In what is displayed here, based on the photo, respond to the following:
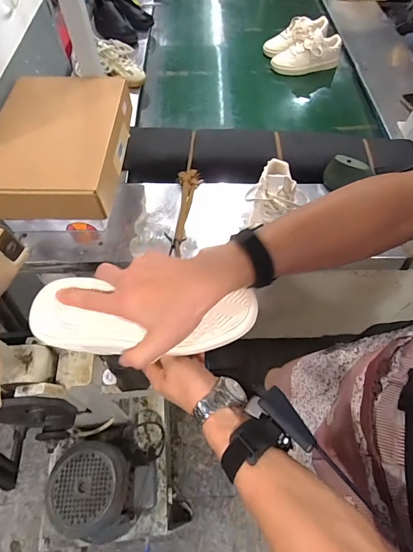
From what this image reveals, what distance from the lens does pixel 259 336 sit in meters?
1.41

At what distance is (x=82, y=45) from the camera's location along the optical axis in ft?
2.31

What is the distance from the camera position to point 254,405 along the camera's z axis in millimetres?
1221

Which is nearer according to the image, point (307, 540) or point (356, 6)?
point (307, 540)

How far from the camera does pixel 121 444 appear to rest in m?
1.05

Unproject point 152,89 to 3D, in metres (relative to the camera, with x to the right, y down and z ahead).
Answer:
(-0.189, -0.657, 1.146)

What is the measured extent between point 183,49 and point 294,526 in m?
1.42

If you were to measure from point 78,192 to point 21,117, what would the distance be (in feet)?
0.95

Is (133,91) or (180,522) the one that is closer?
(133,91)

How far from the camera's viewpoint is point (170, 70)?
3.893 ft

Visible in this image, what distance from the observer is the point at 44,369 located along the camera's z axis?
611 mm

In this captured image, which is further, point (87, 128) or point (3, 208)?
point (87, 128)

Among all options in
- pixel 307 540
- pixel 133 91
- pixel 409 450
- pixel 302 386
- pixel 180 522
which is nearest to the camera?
pixel 307 540

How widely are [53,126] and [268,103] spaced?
725 millimetres

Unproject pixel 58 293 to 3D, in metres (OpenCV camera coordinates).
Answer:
(-0.168, 0.015, 0.406)

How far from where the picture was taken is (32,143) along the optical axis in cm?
73.9

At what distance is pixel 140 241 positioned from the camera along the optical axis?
802 millimetres

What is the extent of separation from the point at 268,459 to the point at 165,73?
1.24 m

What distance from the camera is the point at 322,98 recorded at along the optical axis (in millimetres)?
1140

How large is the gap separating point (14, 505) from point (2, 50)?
1.31 meters

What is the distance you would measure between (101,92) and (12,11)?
0.29 metres

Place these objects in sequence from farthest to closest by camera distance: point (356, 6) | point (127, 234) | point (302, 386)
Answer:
point (356, 6) → point (127, 234) → point (302, 386)

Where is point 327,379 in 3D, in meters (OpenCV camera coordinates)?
(0.215, 0.176, 0.659)
